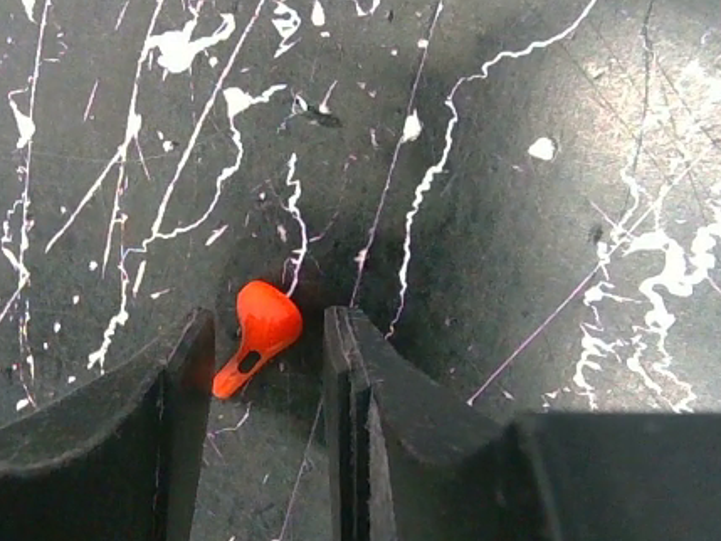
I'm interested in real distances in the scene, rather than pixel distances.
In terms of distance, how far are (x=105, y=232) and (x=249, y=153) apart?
0.144ft

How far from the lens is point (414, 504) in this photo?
0.160 feet

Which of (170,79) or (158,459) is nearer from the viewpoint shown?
(158,459)

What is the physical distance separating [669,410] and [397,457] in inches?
3.96

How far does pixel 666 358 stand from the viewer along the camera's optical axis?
0.14 m

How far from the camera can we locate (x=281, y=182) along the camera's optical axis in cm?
14.9

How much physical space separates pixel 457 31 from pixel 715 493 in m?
0.12

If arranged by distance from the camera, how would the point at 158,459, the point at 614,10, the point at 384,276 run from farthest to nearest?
the point at 384,276
the point at 614,10
the point at 158,459

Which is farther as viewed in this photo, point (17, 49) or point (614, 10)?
point (17, 49)

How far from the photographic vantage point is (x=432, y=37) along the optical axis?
135mm

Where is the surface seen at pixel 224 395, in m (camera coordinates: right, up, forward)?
(-0.033, -0.030, 0.160)

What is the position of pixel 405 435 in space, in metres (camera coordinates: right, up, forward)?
(0.005, -0.018, 0.075)

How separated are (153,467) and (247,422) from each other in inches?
3.45

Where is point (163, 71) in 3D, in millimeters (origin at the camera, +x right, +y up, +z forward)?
(-45, 46, 147)

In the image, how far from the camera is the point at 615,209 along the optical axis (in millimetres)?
137

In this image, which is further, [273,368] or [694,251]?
[273,368]

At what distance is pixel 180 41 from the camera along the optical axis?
14.5 cm

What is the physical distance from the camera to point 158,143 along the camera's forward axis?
0.15m

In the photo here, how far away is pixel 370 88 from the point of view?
14.0 centimetres

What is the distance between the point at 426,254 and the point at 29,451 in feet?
0.32

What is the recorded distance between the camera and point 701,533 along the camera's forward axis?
0.108 ft

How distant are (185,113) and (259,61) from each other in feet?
0.07

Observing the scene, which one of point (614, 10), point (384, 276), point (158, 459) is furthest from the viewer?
point (384, 276)
